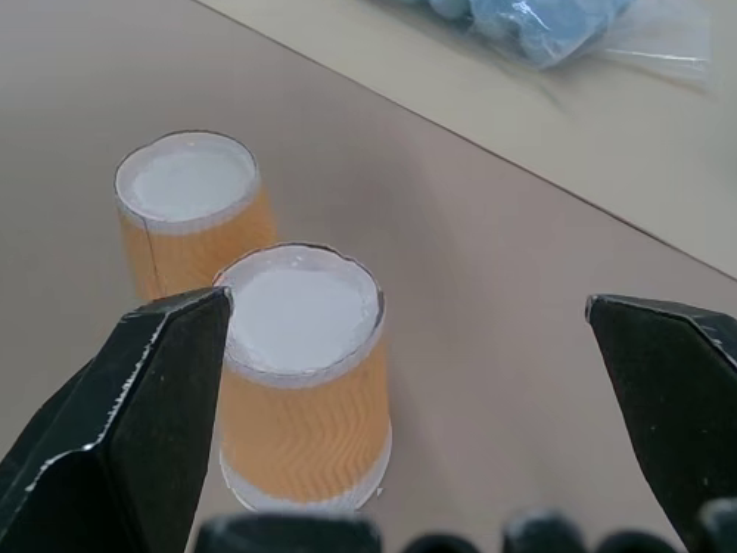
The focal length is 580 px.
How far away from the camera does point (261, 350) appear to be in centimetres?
15.8

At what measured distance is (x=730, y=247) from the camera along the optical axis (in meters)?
0.32

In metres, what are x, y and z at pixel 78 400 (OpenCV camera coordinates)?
(-0.031, 0.013, 0.063)

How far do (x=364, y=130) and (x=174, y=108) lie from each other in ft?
0.41

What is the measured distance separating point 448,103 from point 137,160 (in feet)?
0.82

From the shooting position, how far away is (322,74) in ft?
1.39

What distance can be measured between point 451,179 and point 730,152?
0.645 ft

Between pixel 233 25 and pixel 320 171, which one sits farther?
pixel 233 25

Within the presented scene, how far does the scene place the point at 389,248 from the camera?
0.30 metres

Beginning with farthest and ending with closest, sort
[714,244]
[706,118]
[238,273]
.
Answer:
[706,118] → [714,244] → [238,273]

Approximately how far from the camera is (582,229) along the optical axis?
12.72 inches

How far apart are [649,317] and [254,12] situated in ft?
1.59

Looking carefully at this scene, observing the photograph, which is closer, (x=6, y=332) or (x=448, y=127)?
(x=6, y=332)

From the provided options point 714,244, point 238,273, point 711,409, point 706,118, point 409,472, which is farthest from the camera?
point 706,118

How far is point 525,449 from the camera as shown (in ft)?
0.75

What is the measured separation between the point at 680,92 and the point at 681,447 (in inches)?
17.12

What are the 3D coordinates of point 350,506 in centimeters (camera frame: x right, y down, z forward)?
(-0.6, 8.2, 20.8)

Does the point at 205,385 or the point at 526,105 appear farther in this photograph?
the point at 526,105

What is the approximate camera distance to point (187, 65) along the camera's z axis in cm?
42.2

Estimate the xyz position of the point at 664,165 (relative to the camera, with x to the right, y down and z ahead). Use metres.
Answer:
(0.189, -0.071, 0.370)

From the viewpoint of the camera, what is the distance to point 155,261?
0.21 meters

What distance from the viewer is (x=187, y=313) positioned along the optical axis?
0.270 feet

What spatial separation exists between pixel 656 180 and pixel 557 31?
13.5 centimetres
